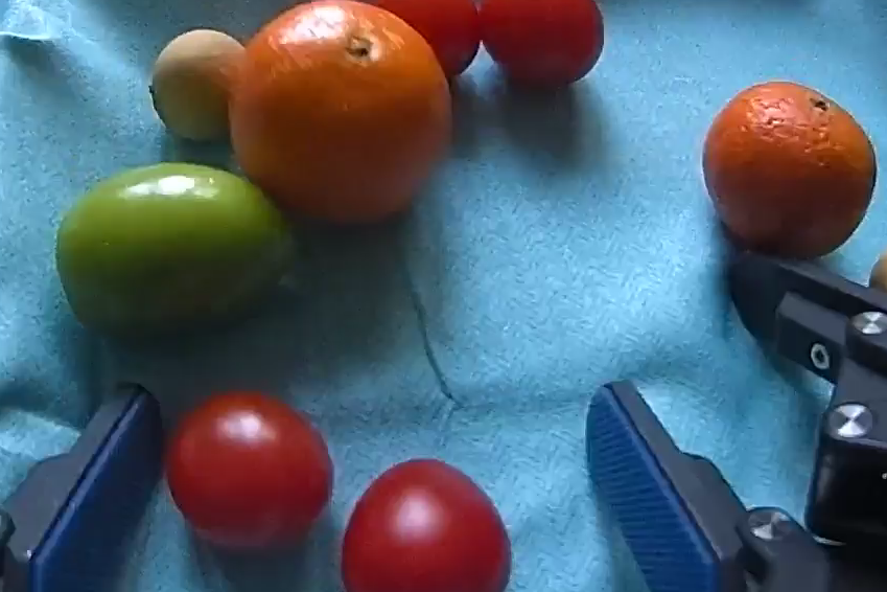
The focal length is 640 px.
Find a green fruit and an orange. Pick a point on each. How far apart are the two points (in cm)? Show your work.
Green fruit: at (160, 247), depth ≈ 10.6 cm
Orange: at (340, 115), depth ≈ 11.1 cm
Gap in the image plane ≈ 3.8 cm
Depth gap = 11.1 - 10.6 = 0.5 cm
Total distance = sqrt(gap in the image plane^2 + depth gap^2) = sqrt(3.8^2 + 0.5^2) = 3.8 cm
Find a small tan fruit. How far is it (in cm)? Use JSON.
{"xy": [195, 68], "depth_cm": 12.8}
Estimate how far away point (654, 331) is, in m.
0.124
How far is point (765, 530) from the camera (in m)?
0.068
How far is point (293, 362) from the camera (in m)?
0.121
